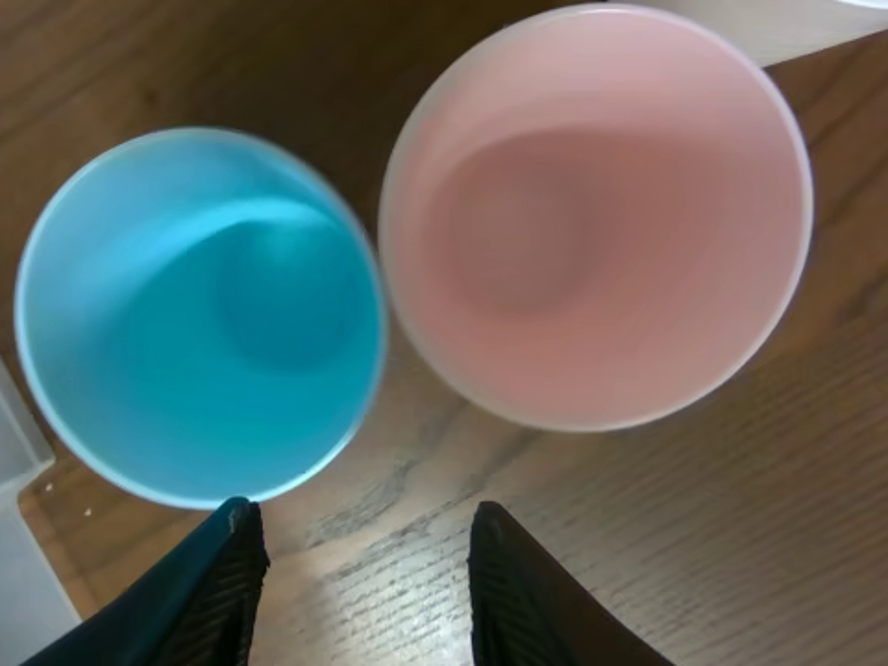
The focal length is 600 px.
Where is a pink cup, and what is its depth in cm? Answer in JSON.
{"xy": [596, 200], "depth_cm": 18.4}
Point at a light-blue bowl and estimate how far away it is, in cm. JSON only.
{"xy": [202, 304], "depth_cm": 19.5}
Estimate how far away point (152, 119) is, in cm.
19.9
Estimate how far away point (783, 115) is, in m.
0.102
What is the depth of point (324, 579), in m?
0.214
